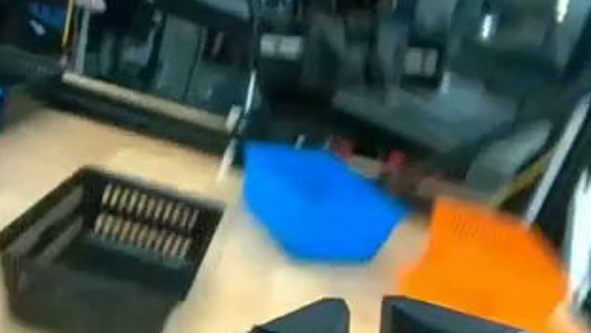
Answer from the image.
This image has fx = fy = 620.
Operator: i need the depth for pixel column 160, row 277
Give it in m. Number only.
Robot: 0.449
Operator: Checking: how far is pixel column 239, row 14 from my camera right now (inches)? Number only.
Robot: 44.0
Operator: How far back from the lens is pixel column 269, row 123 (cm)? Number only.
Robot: 74.5
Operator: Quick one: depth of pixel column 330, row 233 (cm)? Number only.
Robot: 54.7
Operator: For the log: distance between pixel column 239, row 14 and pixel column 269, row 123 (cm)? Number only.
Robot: 43.5
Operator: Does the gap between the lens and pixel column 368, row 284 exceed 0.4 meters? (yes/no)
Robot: yes
